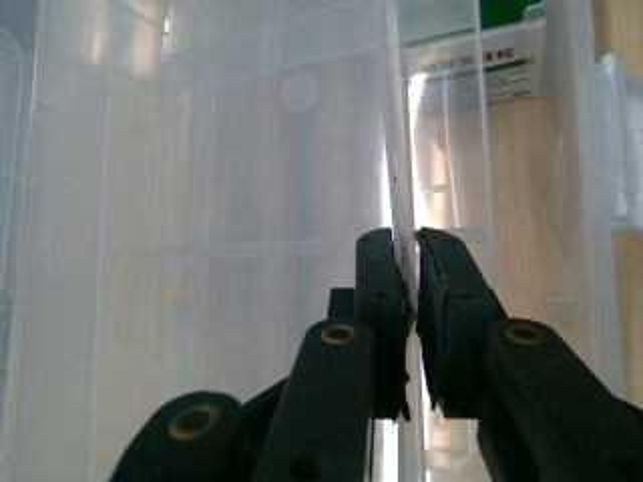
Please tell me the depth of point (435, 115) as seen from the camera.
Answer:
It's about 0.278 meters away.
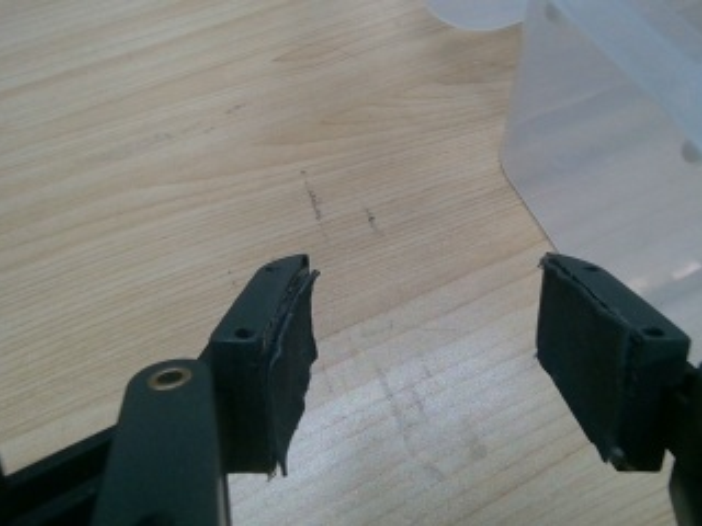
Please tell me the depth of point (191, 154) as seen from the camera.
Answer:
It's about 0.239 meters away.
